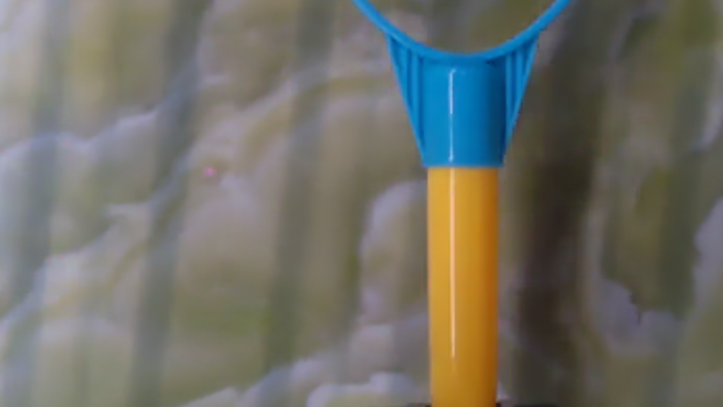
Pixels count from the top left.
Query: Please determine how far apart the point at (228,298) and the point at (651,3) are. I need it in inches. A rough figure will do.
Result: 6 in.
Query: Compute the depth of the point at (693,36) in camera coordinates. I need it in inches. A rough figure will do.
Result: 11 in.
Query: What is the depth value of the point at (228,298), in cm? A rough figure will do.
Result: 30 cm.
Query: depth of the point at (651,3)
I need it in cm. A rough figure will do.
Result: 28 cm.
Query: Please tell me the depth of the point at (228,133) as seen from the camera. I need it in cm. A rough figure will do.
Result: 30 cm.
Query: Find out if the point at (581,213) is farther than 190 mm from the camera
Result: Yes.
